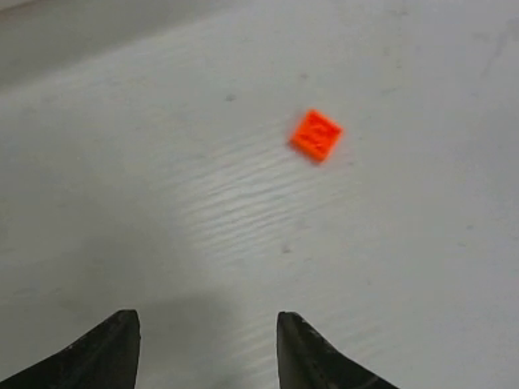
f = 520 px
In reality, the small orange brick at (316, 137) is 0.016 m wide.
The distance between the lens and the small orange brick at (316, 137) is 0.202 m.
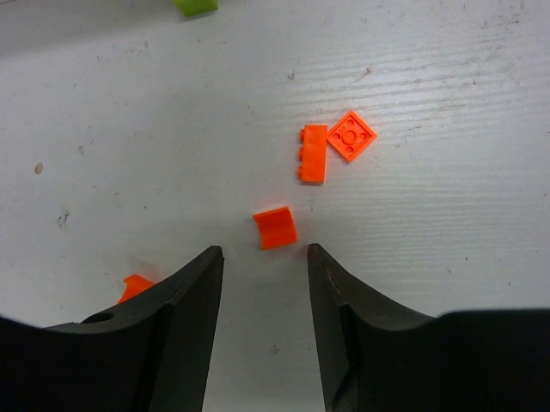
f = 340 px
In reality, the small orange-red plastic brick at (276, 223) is 0.016 m wide.
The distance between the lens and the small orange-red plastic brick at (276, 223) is 0.150 m.
